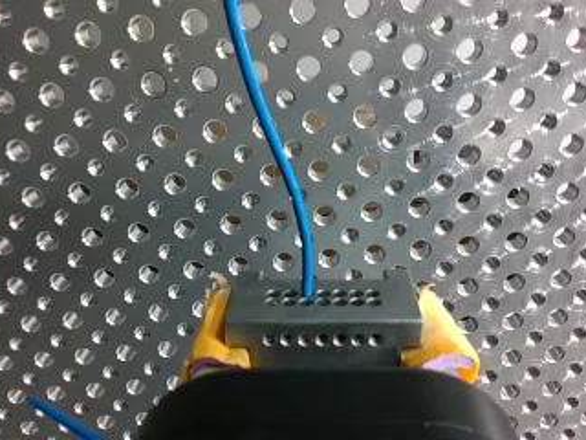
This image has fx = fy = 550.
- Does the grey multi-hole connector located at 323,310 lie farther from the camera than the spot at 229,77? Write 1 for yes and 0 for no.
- 0
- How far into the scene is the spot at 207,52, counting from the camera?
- 212 millimeters.
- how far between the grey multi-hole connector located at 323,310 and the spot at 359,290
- 12 millimeters.
